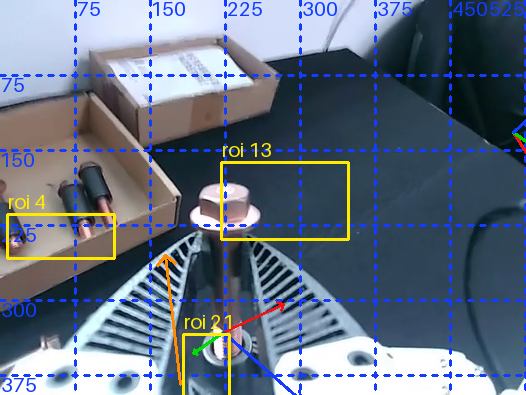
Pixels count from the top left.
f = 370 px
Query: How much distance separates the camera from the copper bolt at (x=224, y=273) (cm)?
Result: Roughly 12.9cm.
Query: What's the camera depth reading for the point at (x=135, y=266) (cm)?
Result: 28.5cm.
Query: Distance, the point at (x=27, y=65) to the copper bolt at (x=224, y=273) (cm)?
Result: About 36.3cm.
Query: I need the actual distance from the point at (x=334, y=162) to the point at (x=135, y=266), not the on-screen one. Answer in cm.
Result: Close to 27.1cm.
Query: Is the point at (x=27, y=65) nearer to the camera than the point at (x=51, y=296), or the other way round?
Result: The point at (x=51, y=296) is in front.
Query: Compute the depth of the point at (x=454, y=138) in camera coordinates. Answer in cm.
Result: Roughly 58.9cm from the viewpoint.
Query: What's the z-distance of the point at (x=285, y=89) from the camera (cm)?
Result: Roughly 55.7cm from the viewpoint.
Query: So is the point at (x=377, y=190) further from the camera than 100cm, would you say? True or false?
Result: false
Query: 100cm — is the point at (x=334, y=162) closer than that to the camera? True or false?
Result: true
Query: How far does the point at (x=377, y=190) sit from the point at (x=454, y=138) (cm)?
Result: Roughly 23.9cm.
